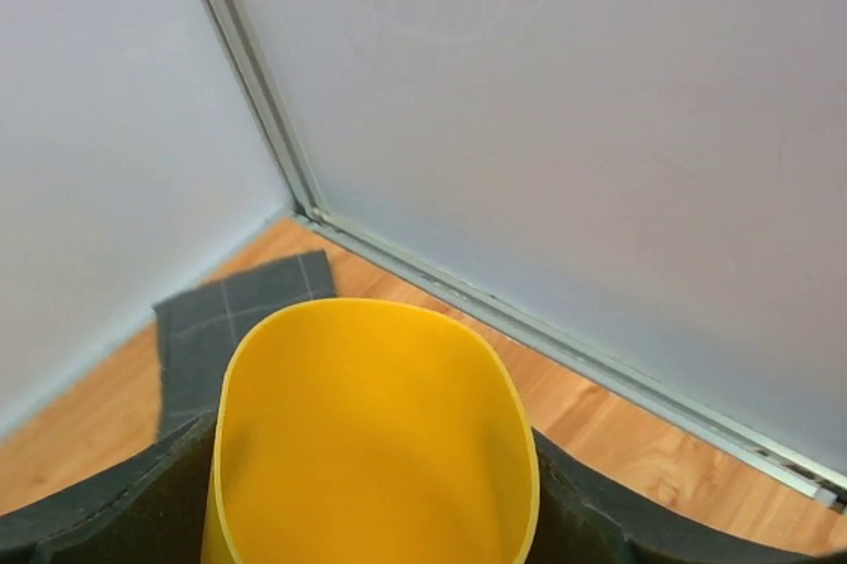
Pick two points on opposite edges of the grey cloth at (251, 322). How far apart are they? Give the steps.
Real size ≈ 19.5 cm
Edges: (161, 369), (333, 280)
Apparent size = √((333 − 161)² + (369 − 280)²) = 194 px
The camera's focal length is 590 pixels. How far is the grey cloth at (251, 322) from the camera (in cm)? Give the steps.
Distance = focal length × real size / apparent size = 590 × 19.5 / 194 = 59.3 cm
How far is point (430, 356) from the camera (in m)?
0.149
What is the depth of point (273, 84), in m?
0.654
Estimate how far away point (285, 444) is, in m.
0.154
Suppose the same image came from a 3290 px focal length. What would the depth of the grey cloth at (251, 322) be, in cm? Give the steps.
Distance = focal length × real size / apparent size = 3290 × 19.5 / 194 = 330.7 cm
